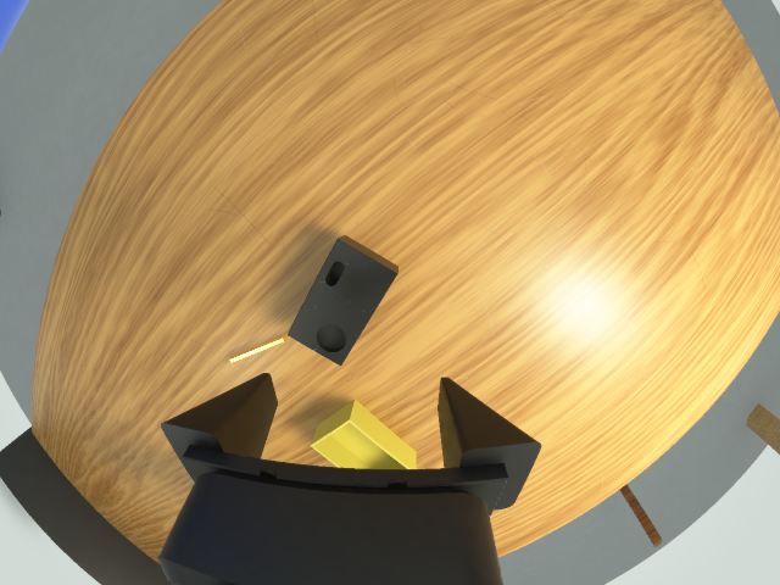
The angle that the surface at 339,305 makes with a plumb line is 90°.
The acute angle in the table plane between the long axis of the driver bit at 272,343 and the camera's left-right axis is 24°.
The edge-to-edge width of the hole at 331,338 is 2 cm.
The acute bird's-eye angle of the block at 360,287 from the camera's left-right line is 59°.
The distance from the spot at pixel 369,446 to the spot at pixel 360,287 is 16 cm.
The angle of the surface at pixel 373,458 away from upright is 89°.
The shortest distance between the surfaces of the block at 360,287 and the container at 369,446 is 5 cm.
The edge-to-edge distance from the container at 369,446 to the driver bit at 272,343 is 7 cm.
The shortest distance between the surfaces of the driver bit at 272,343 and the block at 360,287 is 2 cm.
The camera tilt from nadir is 15°.
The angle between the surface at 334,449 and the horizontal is 89°.
